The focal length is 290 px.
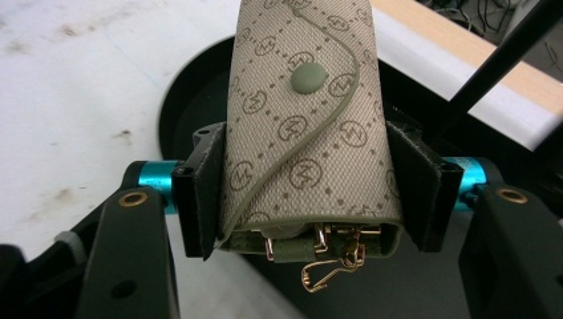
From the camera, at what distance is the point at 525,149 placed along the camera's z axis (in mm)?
171

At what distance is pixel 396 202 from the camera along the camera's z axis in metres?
0.086

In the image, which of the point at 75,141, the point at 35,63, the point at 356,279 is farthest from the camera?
the point at 35,63

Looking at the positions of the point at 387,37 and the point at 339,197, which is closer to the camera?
the point at 339,197

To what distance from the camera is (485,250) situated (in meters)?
0.068

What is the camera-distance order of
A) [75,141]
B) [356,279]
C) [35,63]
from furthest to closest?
1. [35,63]
2. [75,141]
3. [356,279]

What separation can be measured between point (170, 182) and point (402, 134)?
0.072 m

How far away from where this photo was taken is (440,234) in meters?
0.079

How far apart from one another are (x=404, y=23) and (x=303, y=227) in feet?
0.847

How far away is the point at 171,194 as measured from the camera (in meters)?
0.079

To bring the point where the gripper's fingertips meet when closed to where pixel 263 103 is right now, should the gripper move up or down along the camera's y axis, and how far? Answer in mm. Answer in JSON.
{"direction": "up", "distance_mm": 25}

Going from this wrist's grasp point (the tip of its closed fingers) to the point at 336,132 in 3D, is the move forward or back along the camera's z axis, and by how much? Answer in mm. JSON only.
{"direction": "back", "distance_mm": 26}

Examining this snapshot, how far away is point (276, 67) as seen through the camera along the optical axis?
9.8cm

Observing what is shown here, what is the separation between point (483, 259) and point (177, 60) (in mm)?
230

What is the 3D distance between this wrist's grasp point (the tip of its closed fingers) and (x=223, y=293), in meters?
0.083

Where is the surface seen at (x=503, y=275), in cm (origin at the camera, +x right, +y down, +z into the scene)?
(4.4, 2.3, 5.7)

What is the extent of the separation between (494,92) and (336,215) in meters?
0.237

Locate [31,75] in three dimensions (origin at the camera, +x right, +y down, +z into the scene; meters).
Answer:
(-0.184, -0.062, 0.212)

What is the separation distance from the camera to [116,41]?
23.3 centimetres

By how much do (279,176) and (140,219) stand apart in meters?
0.038

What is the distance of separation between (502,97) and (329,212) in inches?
9.38

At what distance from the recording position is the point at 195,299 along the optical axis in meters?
0.148

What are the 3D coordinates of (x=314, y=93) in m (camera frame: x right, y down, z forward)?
(0.010, -0.021, 0.091)

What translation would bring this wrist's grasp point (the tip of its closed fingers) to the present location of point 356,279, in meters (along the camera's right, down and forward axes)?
(0.032, 0.059, 0.044)

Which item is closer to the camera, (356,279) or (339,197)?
(339,197)

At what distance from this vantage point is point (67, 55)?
0.733 ft

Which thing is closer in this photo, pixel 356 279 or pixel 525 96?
pixel 356 279
